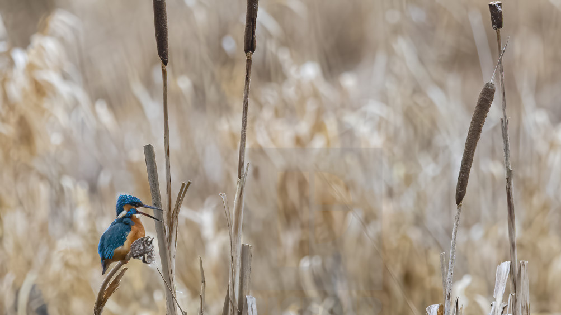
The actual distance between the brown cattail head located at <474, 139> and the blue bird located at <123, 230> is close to 53.4 cm.
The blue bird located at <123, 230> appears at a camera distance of 88.8 cm.
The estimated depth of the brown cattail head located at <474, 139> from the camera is 91.0 cm.
